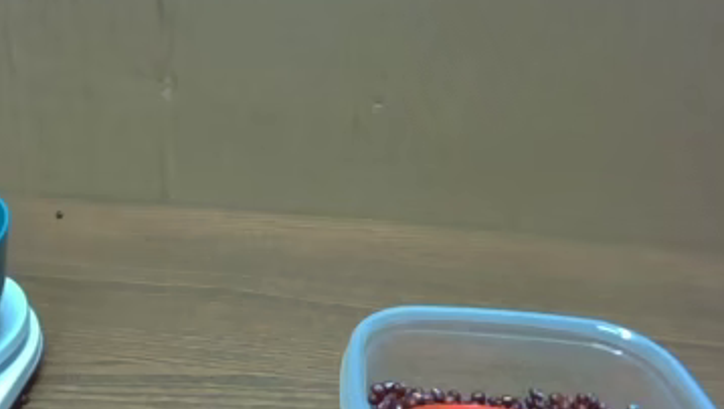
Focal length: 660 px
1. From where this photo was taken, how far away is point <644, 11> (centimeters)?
56.6 cm
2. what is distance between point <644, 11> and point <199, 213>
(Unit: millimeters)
414 mm
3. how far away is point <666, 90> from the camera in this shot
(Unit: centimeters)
59.0 cm
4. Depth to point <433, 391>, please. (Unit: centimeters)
35.6 cm
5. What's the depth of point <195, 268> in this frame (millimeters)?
518 mm
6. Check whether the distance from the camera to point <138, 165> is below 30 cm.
no
